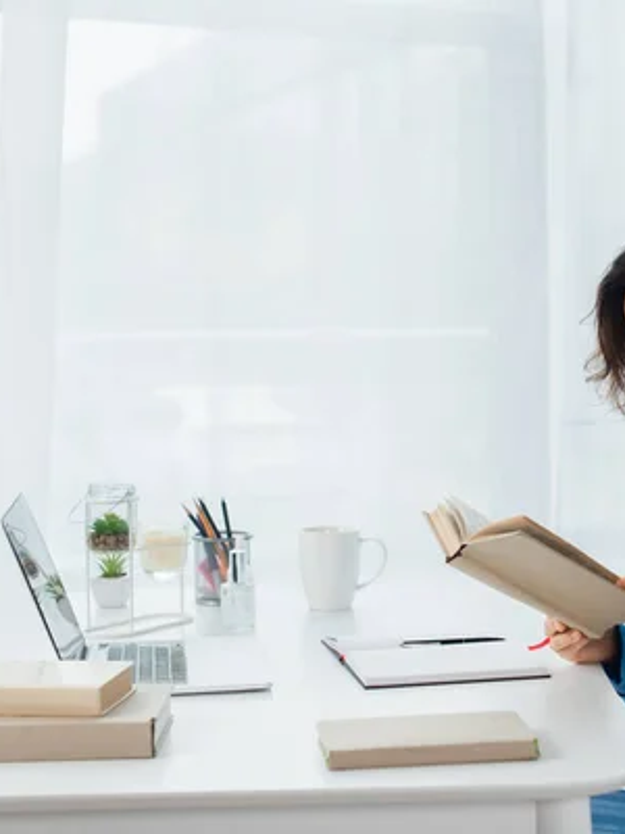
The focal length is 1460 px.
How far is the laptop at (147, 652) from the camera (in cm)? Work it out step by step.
Edges: (10, 504), (263, 691)
True size across the line of sight ~ 35.1 cm
Apparent size = sqrt((263 - 10)**2 + (691 - 504)**2) = 315 px
Depth = focal length * true size / apparent size = 1460 * 35.1 / 315 = 162.7 cm
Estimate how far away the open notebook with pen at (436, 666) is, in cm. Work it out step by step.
Edges: (341, 664), (549, 661)
True size across the line of sight ~ 22.8 cm
Apparent size = sqrt((549 - 341)**2 + (664 - 661)**2) = 208 px
Depth = focal length * true size / apparent size = 1460 * 22.8 / 208 = 160.0 cm
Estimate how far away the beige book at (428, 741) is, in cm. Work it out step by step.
Edges: (319, 746), (535, 734)
True size across the line of sight ~ 18.0 cm
Apparent size = sqrt((535 - 319)**2 + (746 - 734)**2) = 216 px
Depth = focal length * true size / apparent size = 1460 * 18.0 / 216 = 121.7 cm
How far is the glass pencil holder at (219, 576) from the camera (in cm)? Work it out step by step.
Edges: (221, 537), (227, 634)
True size across the line of sight ~ 12.4 cm
Apparent size = sqrt((227 - 221)**2 + (634 - 537)**2) = 97 px
Depth = focal length * true size / apparent size = 1460 * 12.4 / 97 = 186.6 cm
